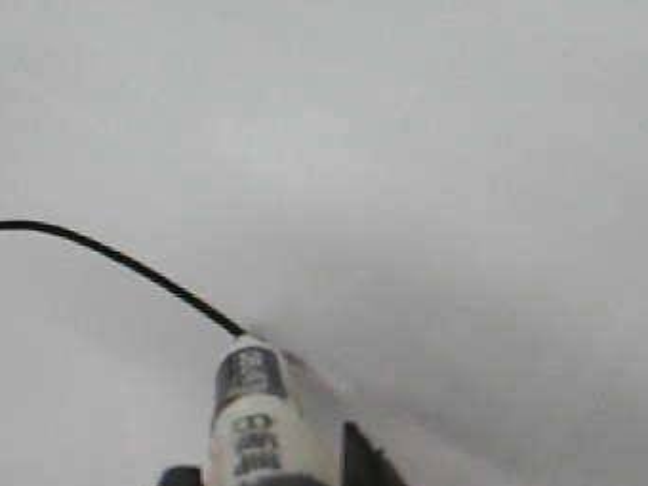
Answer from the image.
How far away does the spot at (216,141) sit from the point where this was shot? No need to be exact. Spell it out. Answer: One hundred ninety-one millimetres.
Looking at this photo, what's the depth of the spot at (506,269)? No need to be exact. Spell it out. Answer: One hundred sixty-three millimetres.
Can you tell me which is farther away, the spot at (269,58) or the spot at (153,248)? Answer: The spot at (153,248).
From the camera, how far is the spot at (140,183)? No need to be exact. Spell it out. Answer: Two hundred seven millimetres.
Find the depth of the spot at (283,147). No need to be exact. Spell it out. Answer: One hundred eighty-one millimetres.
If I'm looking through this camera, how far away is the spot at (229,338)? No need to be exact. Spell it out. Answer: Two hundred six millimetres.
